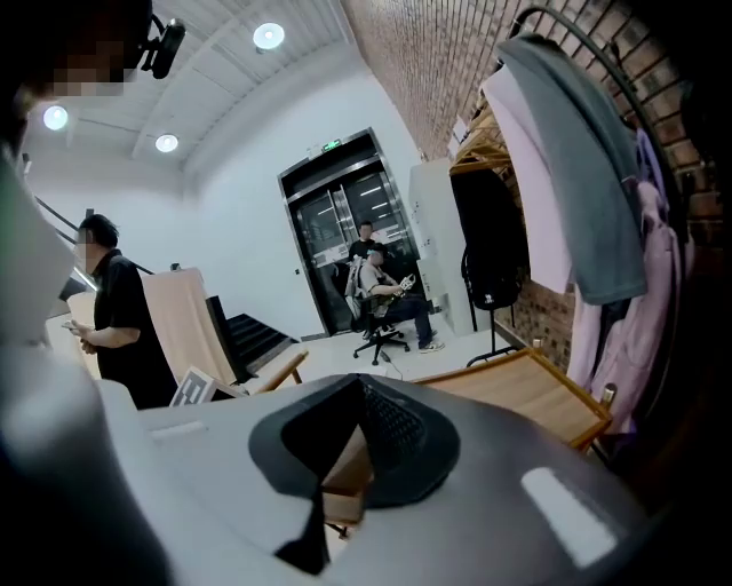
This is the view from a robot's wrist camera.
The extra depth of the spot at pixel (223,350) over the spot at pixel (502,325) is 0.67 m.
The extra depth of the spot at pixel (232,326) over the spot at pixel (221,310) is 0.74 m.
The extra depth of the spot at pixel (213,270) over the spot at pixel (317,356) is 0.90 m.
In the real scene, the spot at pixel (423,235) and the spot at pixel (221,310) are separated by 2.96 m, point to point.
